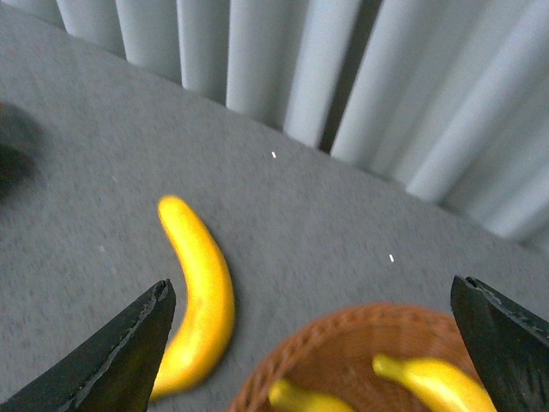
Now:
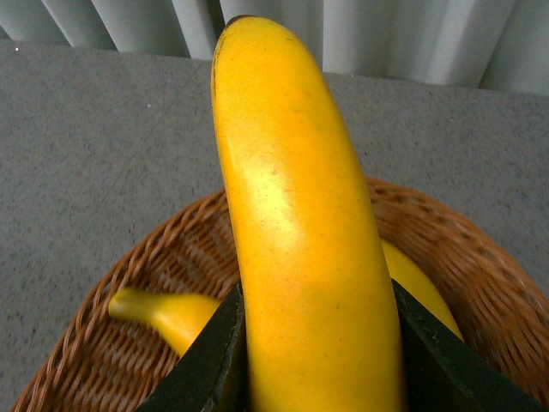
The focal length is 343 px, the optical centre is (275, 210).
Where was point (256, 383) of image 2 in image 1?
out of view
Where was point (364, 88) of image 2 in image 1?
[446, 220]
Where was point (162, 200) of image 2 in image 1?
[269, 276]
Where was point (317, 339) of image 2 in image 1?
out of view
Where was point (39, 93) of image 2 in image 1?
[152, 124]
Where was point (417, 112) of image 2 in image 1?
[490, 259]
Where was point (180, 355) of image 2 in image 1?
out of view
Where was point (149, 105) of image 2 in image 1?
[258, 173]
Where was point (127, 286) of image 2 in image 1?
[280, 379]
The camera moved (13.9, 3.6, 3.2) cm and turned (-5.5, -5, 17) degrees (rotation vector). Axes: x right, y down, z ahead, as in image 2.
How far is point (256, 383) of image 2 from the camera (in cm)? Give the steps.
In image 1: out of view, so can't triangulate
Depth by eye ~ 7.5 cm
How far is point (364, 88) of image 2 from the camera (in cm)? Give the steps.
In image 1: (446, 220)
Lens distortion: small
Without the rotation = (446, 220) rotated by (5.5, 5, -17) degrees = (477, 129)
Shift in x = 477 - 364 = 113 px
Pixels from centre = 477 - 275 = 202 px
Depth = (focal length * move right - pixels from centre * move ahead) / shift = (343 * 13.9 - 202 * 3.2) / 113 = (4767.7 - 646.4) / 113 = 4121.3 / 113 = 36.5 cm
